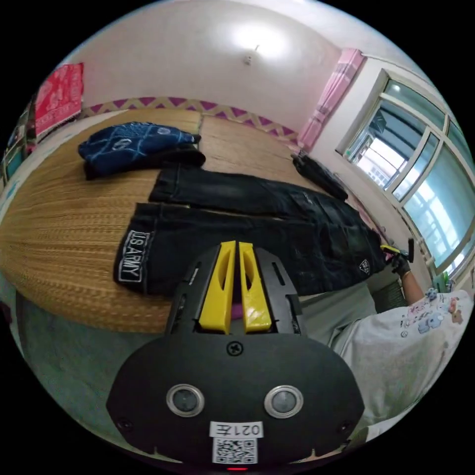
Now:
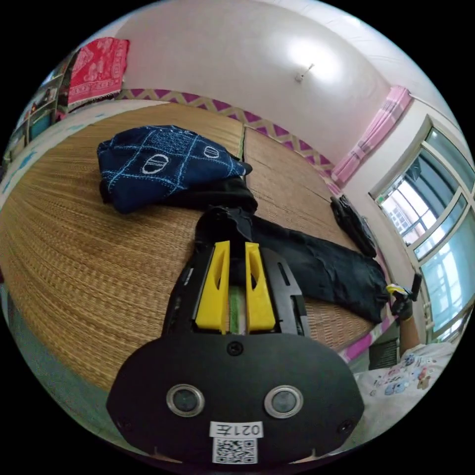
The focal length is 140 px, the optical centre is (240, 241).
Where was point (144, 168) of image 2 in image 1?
[114, 148]
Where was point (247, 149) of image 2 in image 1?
[203, 129]
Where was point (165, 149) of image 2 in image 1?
[128, 135]
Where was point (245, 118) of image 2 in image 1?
[202, 107]
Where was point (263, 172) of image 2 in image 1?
[217, 142]
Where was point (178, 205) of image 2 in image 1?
[141, 168]
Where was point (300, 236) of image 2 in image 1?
[252, 178]
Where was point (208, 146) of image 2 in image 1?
[161, 128]
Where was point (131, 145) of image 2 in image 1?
[103, 139]
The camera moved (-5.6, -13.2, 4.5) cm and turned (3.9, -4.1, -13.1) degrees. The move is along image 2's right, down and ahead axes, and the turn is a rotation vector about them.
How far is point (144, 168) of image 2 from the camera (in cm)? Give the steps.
In image 1: (114, 148)
Lens distortion: too large to triangulate
Depth by eye ≈ 17.7 cm
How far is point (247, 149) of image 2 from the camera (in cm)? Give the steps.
In image 1: (203, 129)
Lens distortion: too large to triangulate
Depth by eye ≈ 62.6 cm
